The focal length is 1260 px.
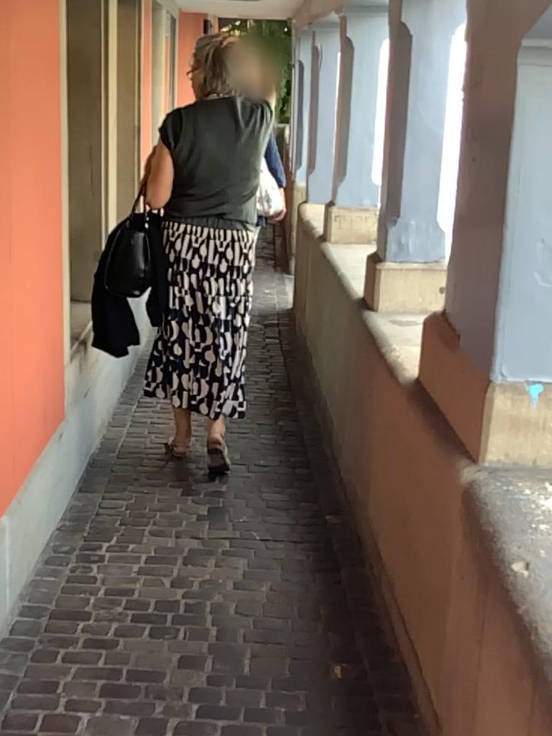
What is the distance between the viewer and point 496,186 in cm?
263

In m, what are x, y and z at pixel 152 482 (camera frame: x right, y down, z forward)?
(-0.46, 0.43, 4.70)

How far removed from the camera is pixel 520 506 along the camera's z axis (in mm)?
2440

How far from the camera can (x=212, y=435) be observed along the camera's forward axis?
4.83 m

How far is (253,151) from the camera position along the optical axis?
4825 mm

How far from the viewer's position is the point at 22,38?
10.6 feet

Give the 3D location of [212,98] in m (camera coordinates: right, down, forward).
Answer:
(-0.24, -1.00, 4.80)

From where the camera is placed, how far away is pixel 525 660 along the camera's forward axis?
6.55 feet

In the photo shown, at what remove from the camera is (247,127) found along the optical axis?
15.7 feet

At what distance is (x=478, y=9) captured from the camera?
265 cm

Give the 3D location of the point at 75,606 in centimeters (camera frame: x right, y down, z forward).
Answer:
(-58, 69, 355)

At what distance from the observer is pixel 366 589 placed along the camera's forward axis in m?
3.74
